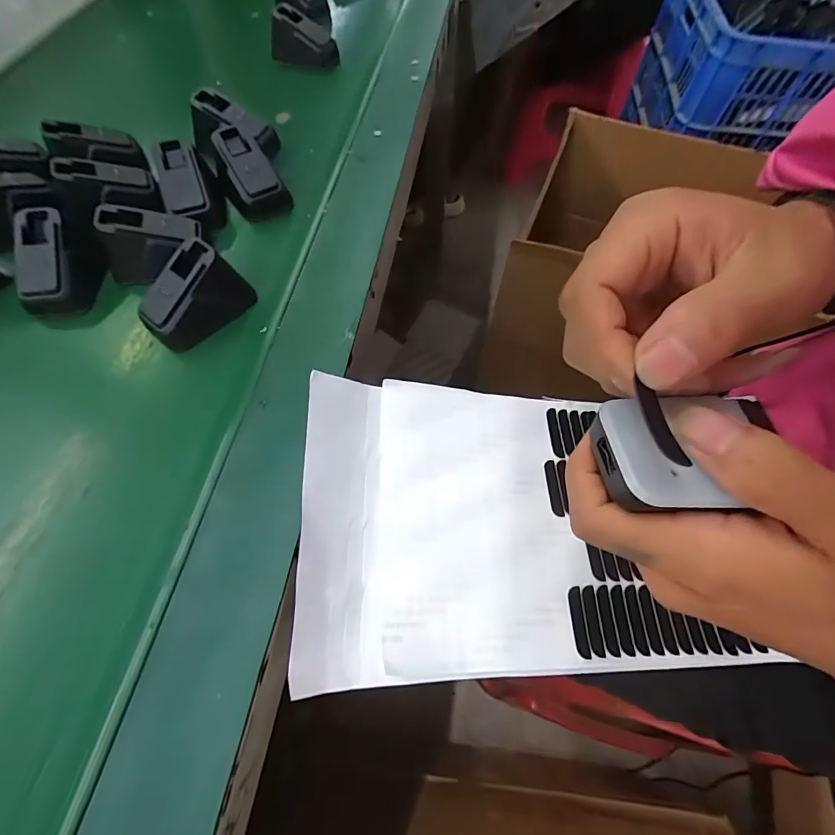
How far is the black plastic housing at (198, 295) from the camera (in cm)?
27.2
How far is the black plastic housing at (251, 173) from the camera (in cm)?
33.7
